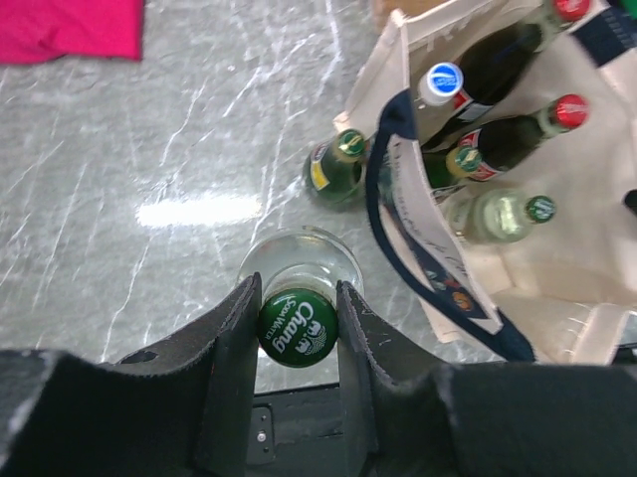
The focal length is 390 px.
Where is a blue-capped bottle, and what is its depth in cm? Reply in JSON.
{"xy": [439, 84], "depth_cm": 33.0}
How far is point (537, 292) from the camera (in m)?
0.50
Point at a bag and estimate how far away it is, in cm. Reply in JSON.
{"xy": [483, 298], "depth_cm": 31.0}
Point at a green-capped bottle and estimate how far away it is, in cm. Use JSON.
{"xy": [334, 166], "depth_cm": 37.5}
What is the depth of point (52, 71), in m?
0.49
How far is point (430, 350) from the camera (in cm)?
53.4
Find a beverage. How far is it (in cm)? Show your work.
Position in the image: (494, 65)
Edges: (476, 43), (516, 83)
Size in pixels = sqrt((516 - 476)**2 + (83 - 43)**2) = 57 px
Real size ~ 5.1 cm
Depth = focal length * real size / size in pixels = 390 * 5.1 / 57 = 34.9 cm
